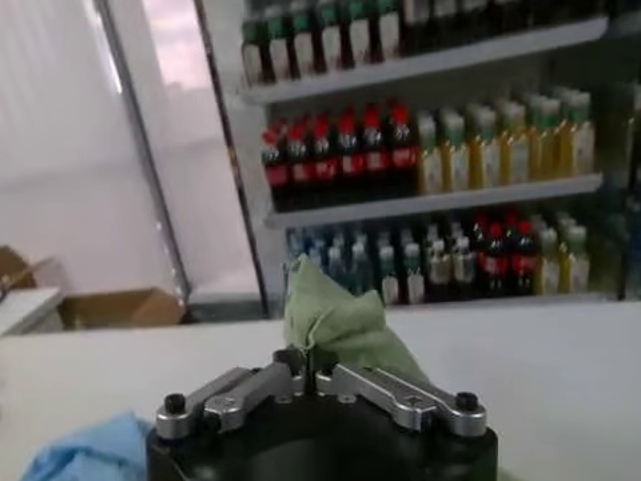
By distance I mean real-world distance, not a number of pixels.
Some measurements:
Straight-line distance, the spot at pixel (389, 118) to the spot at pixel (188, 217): 1.13 meters.
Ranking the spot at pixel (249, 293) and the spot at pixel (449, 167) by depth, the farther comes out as the spot at pixel (249, 293).
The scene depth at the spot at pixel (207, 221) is 2.01 meters.
